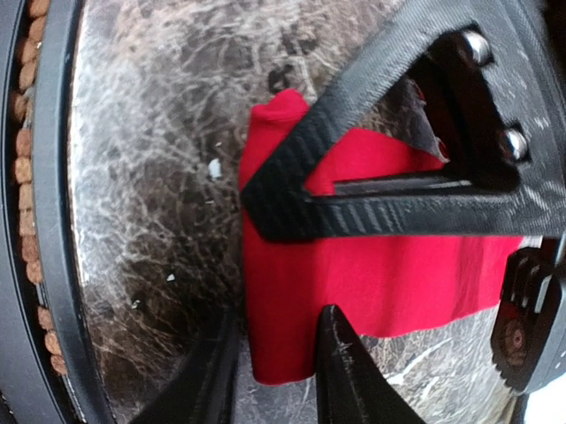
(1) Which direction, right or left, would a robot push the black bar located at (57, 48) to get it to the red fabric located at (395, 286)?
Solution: right
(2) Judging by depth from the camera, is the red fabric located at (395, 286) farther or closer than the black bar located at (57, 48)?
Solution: farther
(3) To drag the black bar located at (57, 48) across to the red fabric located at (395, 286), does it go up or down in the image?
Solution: down
